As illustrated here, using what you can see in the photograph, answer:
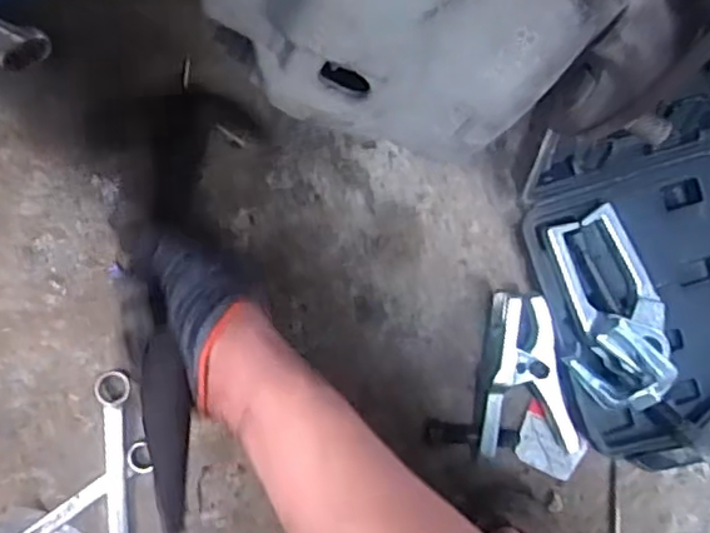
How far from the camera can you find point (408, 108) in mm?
318

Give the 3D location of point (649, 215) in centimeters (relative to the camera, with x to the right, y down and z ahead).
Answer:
(27.1, -4.6, 70.5)

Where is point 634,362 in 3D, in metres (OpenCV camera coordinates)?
(0.237, 0.083, 0.646)

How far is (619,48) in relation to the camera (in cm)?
33.3

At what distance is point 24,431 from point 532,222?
48.3 cm

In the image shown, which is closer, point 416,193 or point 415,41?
point 415,41

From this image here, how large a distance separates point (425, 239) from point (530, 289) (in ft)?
0.357

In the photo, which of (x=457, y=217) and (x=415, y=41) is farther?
(x=457, y=217)

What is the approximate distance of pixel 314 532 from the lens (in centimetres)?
39.1

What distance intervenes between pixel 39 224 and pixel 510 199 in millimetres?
428

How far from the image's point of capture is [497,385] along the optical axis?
64.7 cm

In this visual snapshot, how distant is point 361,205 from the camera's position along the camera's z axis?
687 mm

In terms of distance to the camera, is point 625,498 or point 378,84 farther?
point 625,498

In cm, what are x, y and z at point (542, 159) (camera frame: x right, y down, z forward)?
(15.2, -8.6, 61.7)

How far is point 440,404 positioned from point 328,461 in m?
0.294

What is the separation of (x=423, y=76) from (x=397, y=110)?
0.095 ft

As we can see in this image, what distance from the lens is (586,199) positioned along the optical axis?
684mm

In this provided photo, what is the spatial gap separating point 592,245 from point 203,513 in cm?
41.8

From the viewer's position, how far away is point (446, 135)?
13.16 inches

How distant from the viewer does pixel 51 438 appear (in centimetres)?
61.5

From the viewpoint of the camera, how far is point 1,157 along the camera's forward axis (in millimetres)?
628
